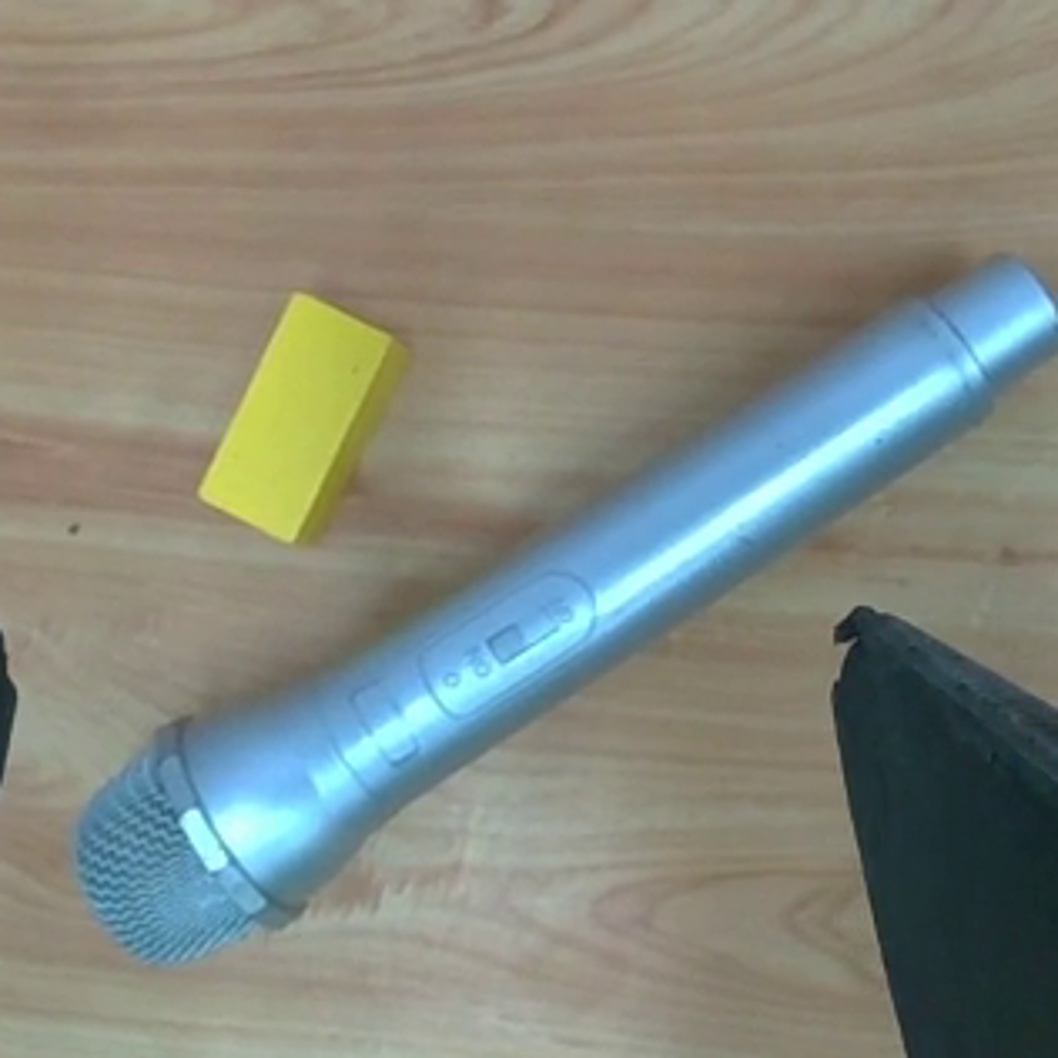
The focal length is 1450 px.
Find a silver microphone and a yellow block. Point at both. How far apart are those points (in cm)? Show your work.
Silver microphone: at (567, 624), depth: about 29.5 cm
Yellow block: at (296, 416), depth: about 31.4 cm
Difference in the image plane: about 7.1 cm
Depth difference = 31.4 - 29.5 = 1.9 cm
Straight-line distance = sqrt(difference in the image plane^2 + depth difference^2) = sqrt(7.1^2 + 1.9^2) = 7.3 cm
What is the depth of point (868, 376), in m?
0.294
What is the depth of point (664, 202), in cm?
33.0
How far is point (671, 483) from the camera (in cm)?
29.8
